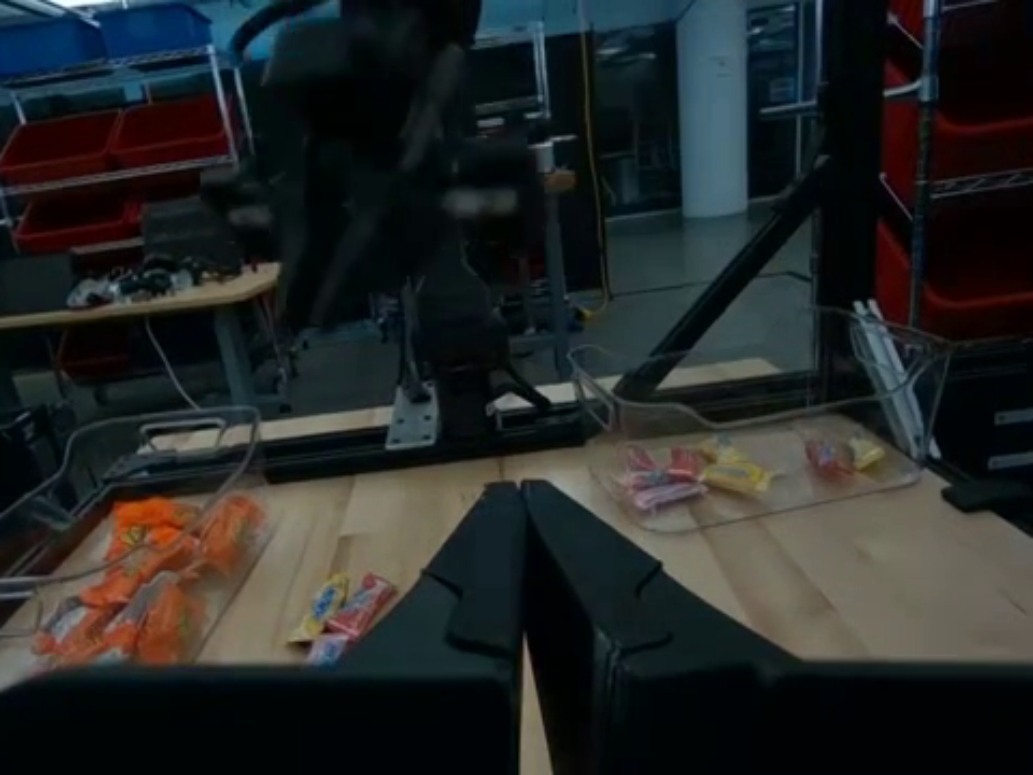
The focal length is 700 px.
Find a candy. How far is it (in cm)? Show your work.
Location: (328, 599)
Endpoints: (299, 642), (345, 575)
Size in the image = √((345 - 299)² + (642 - 575)²) = 81 px
True size ≈ 5.5 cm
Depth = focal length · true size / size in the image = 700 · 5.5 / 81 = 47.5 cm
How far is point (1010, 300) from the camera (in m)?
1.378
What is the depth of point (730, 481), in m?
0.543
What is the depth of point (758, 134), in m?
4.661
